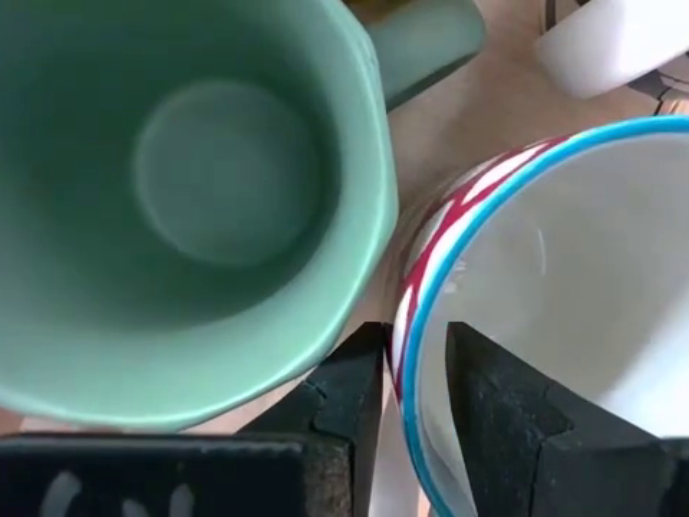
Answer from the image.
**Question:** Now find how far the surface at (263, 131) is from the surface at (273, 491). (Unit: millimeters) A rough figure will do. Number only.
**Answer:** 160

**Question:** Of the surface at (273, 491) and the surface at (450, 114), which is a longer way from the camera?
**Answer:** surface at (450, 114)

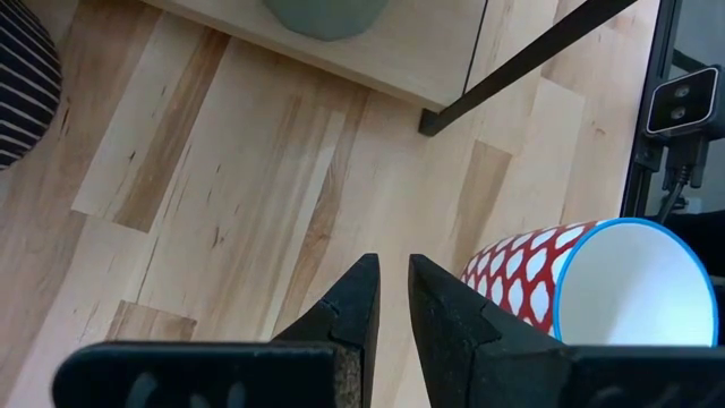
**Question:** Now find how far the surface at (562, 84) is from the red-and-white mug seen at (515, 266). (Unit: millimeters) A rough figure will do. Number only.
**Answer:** 185

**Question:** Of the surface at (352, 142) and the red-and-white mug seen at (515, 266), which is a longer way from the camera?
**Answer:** surface at (352, 142)

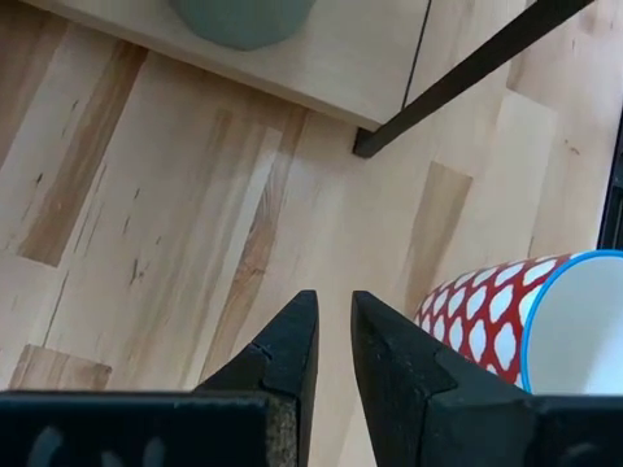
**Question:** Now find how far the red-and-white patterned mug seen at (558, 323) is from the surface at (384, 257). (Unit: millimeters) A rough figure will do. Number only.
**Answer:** 96

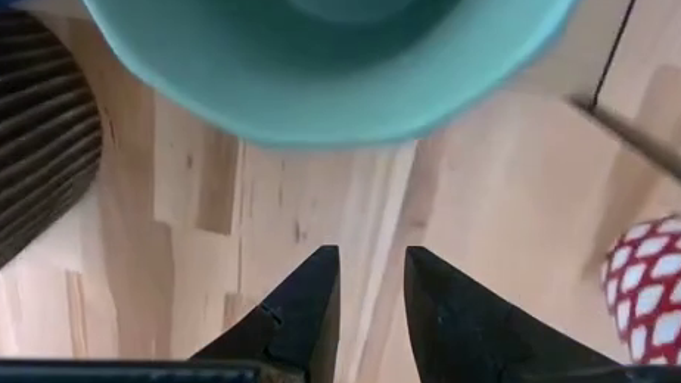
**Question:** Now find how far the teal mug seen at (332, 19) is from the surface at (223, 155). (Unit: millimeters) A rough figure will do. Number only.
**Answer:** 105

